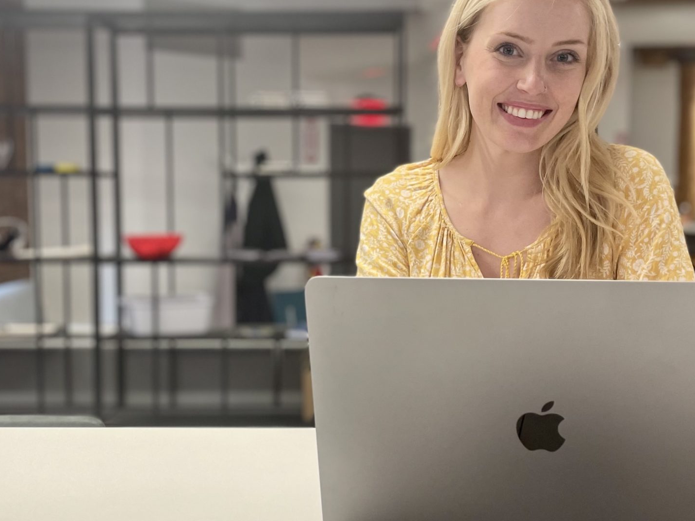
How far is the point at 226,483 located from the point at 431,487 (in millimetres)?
335

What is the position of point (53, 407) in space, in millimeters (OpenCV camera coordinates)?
(-1524, 764, 4779)

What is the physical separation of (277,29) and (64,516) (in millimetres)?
4230

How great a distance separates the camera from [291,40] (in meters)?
8.77

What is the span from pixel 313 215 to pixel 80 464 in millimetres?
7890

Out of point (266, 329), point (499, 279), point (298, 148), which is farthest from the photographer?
point (298, 148)

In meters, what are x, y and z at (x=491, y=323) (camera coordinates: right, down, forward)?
(0.12, 0.05, 0.79)

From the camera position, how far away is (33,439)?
1.29 meters

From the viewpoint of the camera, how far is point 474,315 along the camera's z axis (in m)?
0.79

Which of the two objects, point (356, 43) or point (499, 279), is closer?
point (499, 279)

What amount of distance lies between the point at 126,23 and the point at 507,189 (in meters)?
5.02

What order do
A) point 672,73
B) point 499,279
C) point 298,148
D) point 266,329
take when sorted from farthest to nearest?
point 672,73
point 298,148
point 266,329
point 499,279

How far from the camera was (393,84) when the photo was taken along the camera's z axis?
9059 mm

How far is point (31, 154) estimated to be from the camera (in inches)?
227

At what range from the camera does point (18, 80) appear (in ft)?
25.5

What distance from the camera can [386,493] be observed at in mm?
879

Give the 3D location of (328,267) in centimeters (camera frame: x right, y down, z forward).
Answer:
(-11, 4, 531)

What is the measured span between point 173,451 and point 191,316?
3.60 m

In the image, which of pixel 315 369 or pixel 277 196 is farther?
pixel 277 196

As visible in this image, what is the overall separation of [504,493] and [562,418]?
0.32 feet

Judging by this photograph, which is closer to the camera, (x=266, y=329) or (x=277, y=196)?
(x=266, y=329)

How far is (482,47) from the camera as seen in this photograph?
148cm

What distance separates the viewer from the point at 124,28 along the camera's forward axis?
5.20 m
